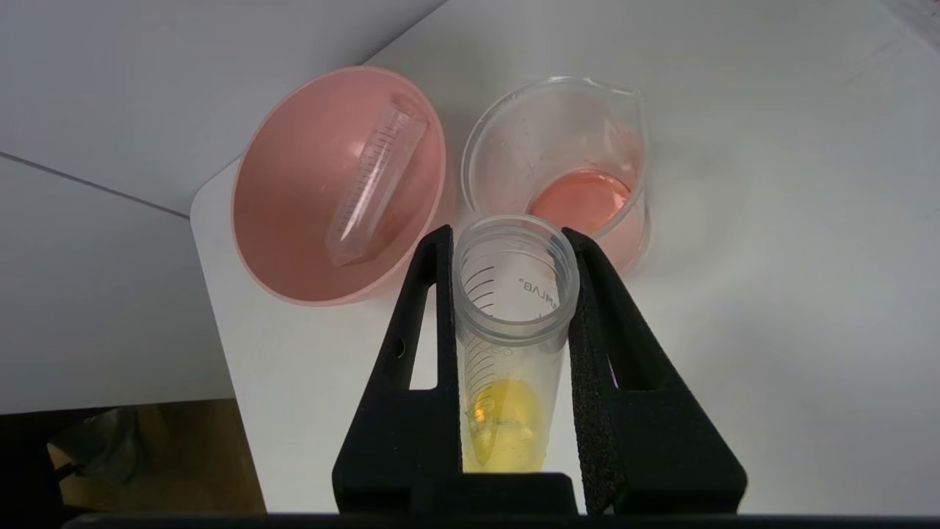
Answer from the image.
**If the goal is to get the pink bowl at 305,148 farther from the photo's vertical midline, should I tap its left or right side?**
right

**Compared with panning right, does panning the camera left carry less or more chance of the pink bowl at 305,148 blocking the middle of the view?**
more

